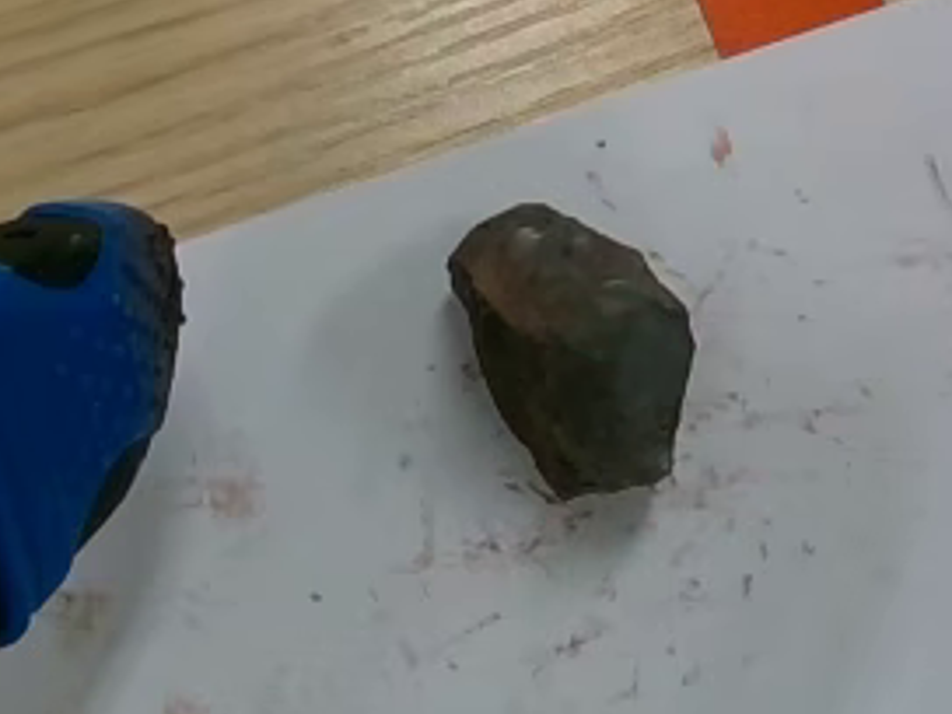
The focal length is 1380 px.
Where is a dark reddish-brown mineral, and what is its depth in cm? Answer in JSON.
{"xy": [582, 341], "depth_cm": 11.9}
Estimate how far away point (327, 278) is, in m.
0.139
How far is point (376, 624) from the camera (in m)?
0.133
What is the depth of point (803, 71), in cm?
15.0
